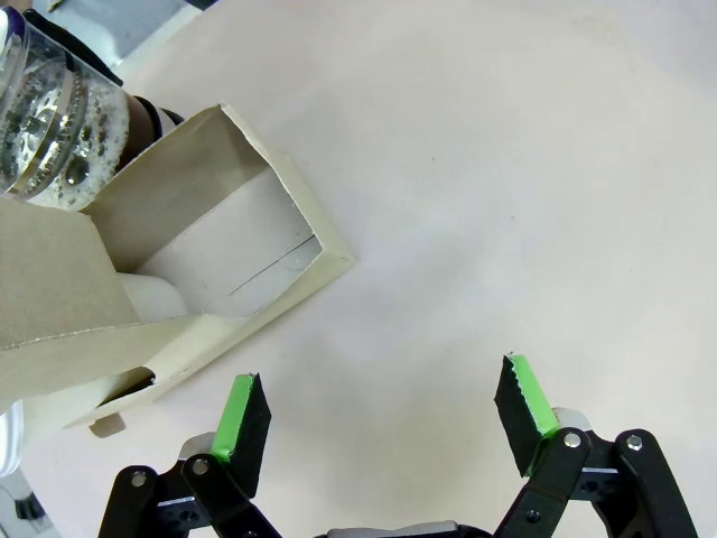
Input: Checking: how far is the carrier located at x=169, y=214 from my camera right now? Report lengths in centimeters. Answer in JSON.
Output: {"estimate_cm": 23.3}
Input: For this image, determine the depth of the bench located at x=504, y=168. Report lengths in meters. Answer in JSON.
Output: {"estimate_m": 0.235}
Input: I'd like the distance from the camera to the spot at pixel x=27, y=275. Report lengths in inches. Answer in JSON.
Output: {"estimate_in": 4.3}
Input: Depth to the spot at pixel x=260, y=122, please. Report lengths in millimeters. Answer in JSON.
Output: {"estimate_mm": 262}
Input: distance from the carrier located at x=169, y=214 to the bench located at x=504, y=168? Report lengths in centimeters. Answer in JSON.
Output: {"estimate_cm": 21.0}
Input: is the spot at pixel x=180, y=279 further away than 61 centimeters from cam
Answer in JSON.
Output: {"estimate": false}
